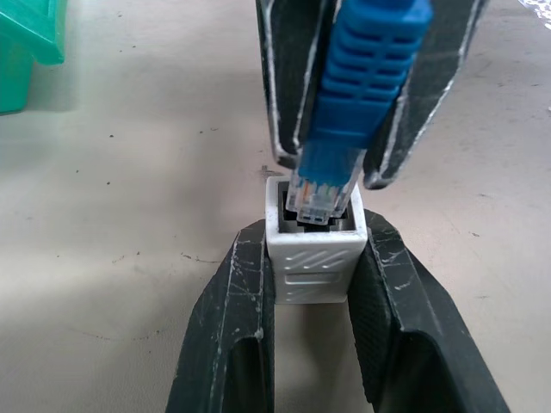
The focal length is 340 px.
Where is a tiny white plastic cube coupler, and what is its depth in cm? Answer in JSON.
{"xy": [315, 263], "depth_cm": 7.7}
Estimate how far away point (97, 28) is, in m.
0.17
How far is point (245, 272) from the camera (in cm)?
6.9
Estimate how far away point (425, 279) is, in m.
0.07
